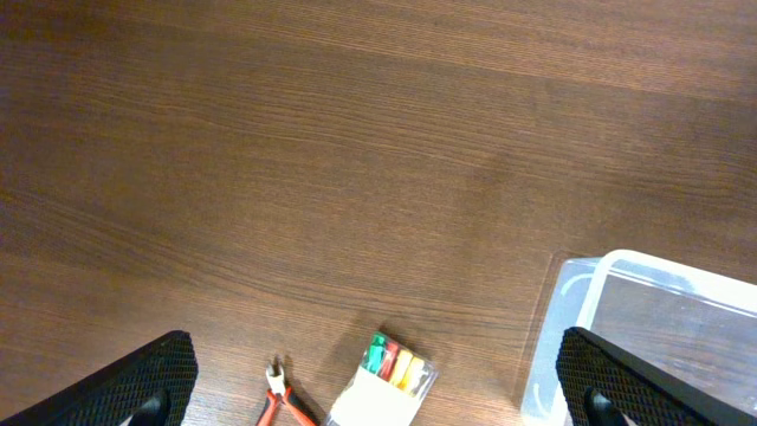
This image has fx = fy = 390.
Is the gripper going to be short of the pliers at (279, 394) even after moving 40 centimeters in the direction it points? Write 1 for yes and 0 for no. 0
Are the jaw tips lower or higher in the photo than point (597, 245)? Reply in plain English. In the photo, the jaw tips appear lower than point (597, 245).
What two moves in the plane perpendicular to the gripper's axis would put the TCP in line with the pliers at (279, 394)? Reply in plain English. In the end effector's frame, pointing the fingers straight at the pliers at (279, 394) calls for a shift of 98 millimeters to the left and 253 millimeters down.
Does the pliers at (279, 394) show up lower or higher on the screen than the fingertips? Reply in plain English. The pliers at (279, 394) is lower in the camera image.
